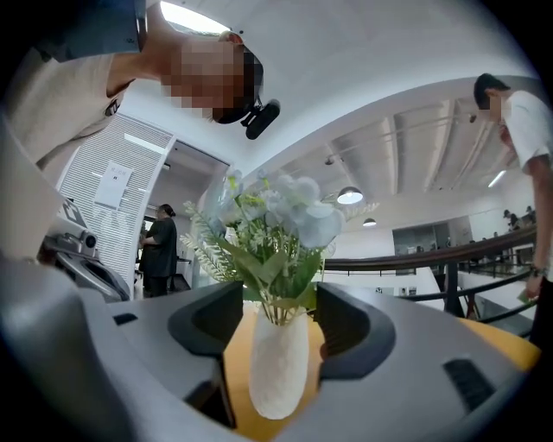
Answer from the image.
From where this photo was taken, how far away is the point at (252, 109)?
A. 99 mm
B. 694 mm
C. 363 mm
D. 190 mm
D
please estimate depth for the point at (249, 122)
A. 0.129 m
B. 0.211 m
B
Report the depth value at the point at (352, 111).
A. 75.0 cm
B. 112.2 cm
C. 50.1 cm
A
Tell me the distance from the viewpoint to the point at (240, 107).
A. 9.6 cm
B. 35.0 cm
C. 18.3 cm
C
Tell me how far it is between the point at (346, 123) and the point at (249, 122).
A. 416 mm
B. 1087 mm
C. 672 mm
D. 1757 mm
B
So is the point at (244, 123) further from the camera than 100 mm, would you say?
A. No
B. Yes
B
